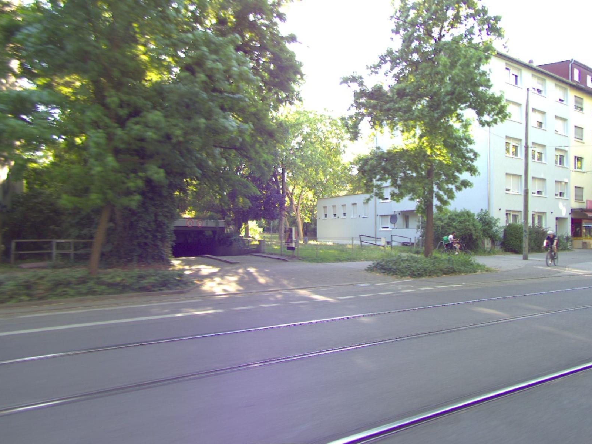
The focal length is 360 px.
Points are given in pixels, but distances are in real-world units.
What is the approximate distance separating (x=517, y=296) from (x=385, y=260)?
20.5 ft

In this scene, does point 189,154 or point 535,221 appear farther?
point 535,221

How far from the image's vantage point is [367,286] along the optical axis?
10723 mm

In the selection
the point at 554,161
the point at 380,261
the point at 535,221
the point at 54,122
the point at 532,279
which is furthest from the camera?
the point at 554,161

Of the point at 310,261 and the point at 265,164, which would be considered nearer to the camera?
the point at 310,261

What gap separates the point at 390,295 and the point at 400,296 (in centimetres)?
27

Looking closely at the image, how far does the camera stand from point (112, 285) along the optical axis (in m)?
9.32

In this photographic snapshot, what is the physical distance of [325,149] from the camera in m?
47.6

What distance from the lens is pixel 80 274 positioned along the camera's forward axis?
30.5 ft

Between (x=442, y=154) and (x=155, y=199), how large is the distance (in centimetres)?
1164

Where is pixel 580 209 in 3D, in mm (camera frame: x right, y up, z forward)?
(26541, 1076, 34404)

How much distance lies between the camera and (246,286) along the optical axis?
1086 centimetres

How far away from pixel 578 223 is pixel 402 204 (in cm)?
1800

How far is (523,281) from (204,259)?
13.6 meters

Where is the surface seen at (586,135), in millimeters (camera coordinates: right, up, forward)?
(29135, 8291, 37091)

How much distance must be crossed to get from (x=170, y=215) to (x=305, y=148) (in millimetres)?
25301

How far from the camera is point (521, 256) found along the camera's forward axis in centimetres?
2199

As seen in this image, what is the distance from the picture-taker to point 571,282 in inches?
439

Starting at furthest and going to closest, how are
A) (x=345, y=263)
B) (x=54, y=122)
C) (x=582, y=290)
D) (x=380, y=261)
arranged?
(x=345, y=263) > (x=380, y=261) > (x=582, y=290) > (x=54, y=122)

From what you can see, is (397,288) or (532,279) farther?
(532,279)

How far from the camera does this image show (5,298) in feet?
26.5

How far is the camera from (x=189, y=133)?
30.0 feet

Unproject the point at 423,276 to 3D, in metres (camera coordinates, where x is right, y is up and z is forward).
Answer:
(4.49, -1.84, 12.91)
